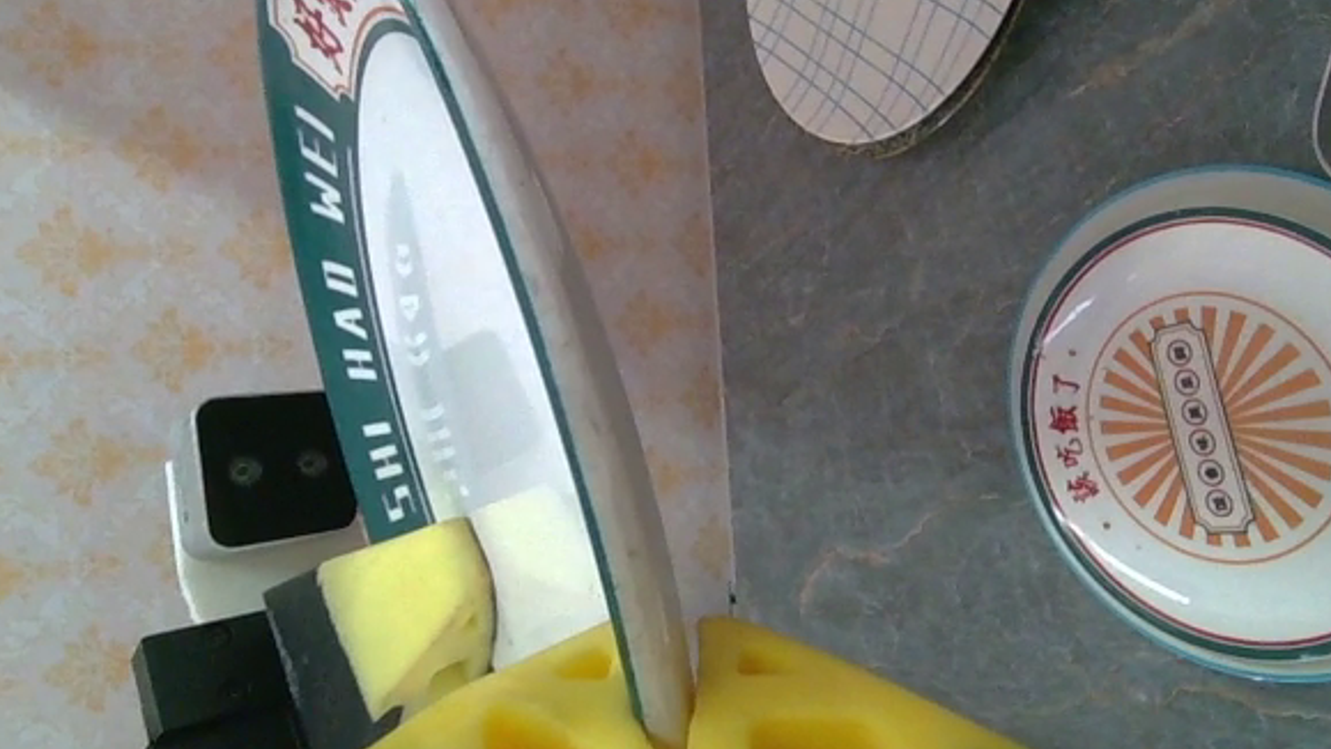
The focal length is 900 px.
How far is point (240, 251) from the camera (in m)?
0.652
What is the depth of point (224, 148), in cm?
64.8
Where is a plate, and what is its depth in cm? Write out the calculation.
Pixel: (1214, 350)
Edges: (1213, 171), (1213, 665)
Span in the image = 665 - 171 = 494 px
Actual span ≈ 20.0 cm
Depth = focal length × actual span / span in the image = 900 × 20.0 / 494 = 36.4 cm
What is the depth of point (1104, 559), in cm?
41.4
